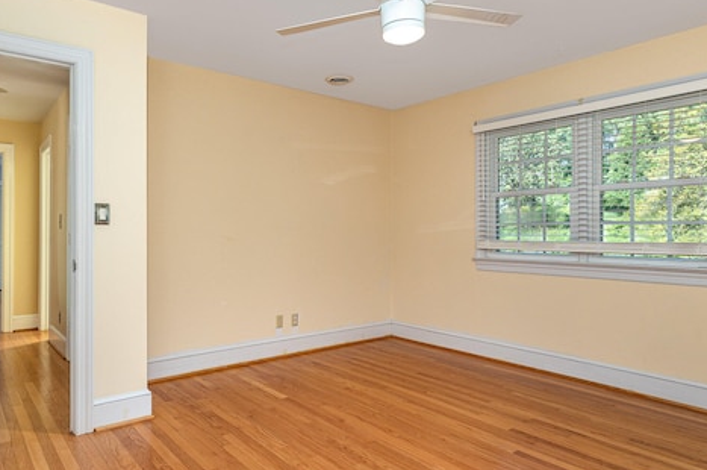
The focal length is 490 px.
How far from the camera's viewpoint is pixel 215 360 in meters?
4.08

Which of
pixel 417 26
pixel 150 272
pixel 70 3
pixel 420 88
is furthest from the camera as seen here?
pixel 420 88

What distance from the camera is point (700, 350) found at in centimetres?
339

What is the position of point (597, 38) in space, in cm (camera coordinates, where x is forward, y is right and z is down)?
(350, 167, -136)

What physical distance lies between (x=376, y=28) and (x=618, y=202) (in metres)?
2.19

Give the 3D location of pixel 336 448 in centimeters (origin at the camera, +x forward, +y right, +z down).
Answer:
(266, -10, 114)

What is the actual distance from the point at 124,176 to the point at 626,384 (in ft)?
12.2

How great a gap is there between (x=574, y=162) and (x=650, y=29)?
1.04 m

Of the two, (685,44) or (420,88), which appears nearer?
(685,44)

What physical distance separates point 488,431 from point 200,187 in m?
2.78

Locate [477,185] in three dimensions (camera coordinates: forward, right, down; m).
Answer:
(4.63, 1.14, -0.46)

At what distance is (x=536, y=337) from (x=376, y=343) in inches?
63.2

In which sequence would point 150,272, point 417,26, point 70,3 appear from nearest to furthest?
point 417,26, point 70,3, point 150,272

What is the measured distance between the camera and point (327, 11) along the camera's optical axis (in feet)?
9.78

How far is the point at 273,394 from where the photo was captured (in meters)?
3.49

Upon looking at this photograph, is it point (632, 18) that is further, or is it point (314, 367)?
point (314, 367)

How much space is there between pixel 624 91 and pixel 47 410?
14.8 ft

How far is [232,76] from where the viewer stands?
418cm

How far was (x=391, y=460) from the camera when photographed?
2543 mm

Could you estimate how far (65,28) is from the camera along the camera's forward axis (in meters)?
2.67

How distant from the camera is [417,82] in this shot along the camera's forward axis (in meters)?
4.44

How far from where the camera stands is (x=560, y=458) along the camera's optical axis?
103 inches
